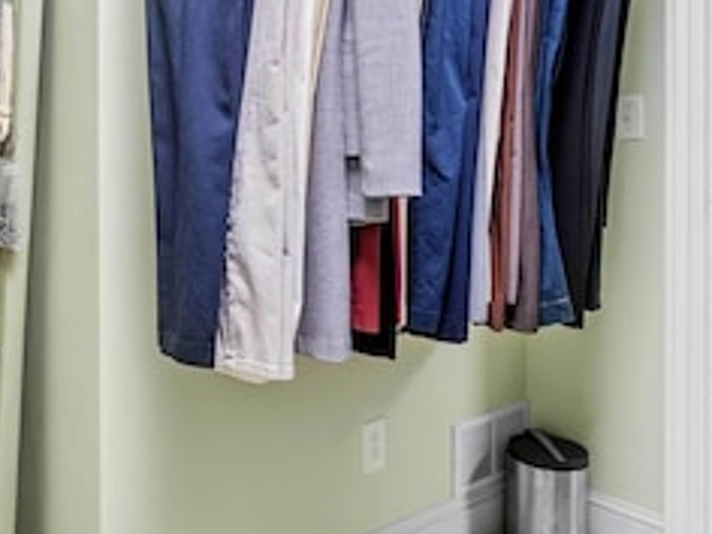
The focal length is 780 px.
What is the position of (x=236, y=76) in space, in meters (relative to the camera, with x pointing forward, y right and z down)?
(1.16, -0.19, -0.30)

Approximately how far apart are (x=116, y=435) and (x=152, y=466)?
0.11m

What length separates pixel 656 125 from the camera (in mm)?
2140

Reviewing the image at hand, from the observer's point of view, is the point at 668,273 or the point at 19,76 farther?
the point at 668,273

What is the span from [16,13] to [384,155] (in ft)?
2.82

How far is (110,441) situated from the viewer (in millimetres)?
1485

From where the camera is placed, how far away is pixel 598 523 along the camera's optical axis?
238 centimetres

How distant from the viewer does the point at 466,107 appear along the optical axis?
1.31m

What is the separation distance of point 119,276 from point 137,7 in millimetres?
524

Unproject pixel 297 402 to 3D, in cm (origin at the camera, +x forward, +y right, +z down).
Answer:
(182, -16, 30)

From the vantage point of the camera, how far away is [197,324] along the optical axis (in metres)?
1.19

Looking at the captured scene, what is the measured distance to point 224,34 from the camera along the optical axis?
45.5 inches

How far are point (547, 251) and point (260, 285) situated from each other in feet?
2.30

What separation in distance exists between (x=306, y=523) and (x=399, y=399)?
39cm

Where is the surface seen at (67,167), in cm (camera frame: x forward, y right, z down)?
(150, -60, -21)

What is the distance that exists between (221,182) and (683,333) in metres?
1.45

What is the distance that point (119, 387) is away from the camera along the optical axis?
4.87 ft

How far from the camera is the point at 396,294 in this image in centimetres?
132

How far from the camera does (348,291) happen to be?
1227 mm
